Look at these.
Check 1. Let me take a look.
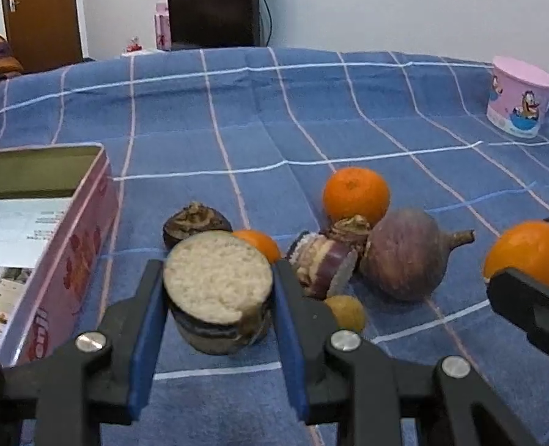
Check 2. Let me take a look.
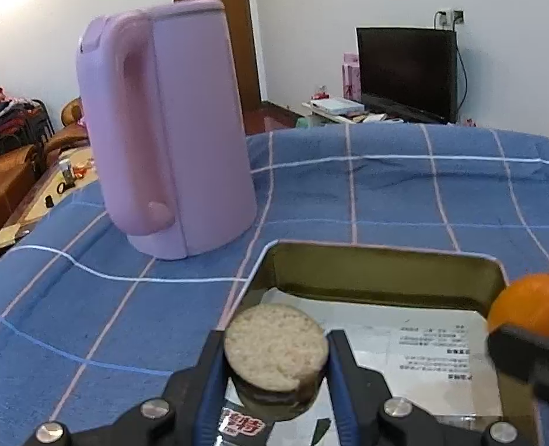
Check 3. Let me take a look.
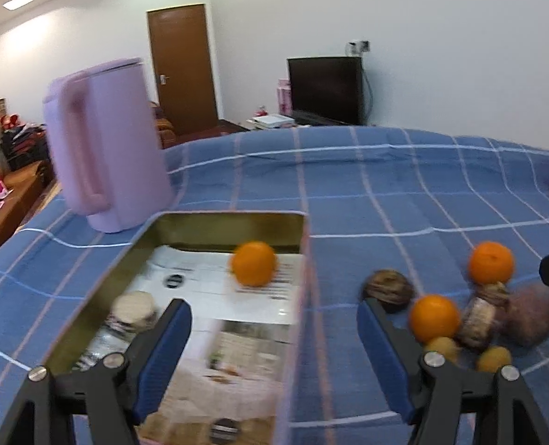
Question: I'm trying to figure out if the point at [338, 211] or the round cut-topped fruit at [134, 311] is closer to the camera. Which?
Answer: round cut-topped fruit at [134, 311]

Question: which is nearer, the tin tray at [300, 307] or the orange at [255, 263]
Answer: tin tray

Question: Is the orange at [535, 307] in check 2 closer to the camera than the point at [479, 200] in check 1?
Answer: Yes

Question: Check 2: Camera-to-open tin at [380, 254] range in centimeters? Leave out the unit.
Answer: 21.1

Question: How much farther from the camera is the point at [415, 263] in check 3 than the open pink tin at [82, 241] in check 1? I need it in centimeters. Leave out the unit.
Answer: 4.9

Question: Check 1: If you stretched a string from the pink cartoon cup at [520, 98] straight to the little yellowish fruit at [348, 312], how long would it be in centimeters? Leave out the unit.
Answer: 40.7

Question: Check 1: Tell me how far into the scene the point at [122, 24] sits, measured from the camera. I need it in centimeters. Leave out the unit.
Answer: 272.1

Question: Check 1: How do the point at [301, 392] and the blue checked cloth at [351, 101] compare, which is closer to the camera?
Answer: point at [301, 392]

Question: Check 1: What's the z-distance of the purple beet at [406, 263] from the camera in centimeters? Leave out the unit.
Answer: 17.4

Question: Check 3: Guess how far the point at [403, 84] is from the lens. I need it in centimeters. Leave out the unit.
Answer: 130.4

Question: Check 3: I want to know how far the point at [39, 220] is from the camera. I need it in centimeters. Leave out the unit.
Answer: 31.7

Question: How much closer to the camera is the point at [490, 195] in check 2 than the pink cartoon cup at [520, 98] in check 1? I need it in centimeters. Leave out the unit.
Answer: 6.4

